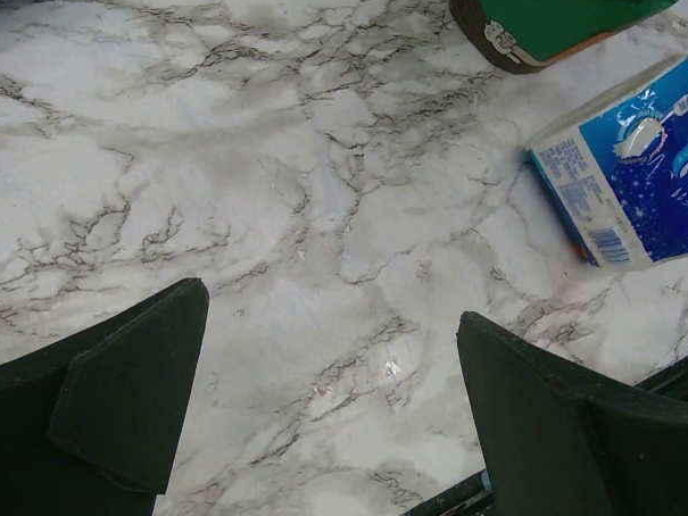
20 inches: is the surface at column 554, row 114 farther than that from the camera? no
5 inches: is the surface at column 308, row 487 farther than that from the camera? yes
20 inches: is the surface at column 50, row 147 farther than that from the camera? no
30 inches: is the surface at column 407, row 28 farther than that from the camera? no
